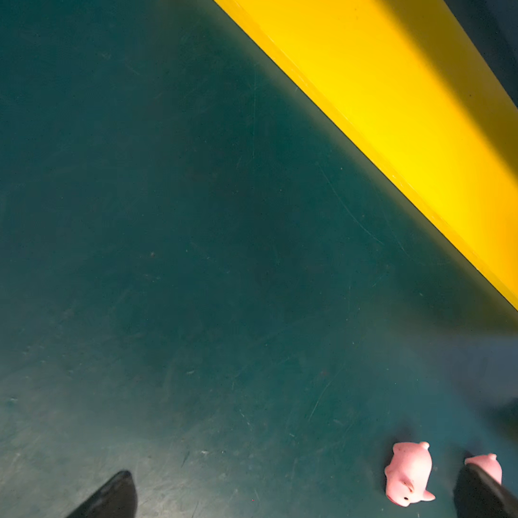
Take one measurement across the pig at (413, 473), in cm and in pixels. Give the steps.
True size ≈ 3.4 cm
Edge pixels: (386, 476), (429, 472)
Size in the image = √((429 − 386)² + (476 − 472)²) = 43 px
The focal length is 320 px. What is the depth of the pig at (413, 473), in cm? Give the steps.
Depth = focal length × true size / size in the image = 320 × 3.4 / 43 = 25.3 cm
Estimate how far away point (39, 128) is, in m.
0.17
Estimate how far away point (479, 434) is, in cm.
31.9
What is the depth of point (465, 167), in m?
0.32
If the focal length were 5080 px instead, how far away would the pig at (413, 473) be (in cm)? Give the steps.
Depth = focal length × true size / size in the image = 5080 × 3.4 / 43 = 401.7 cm
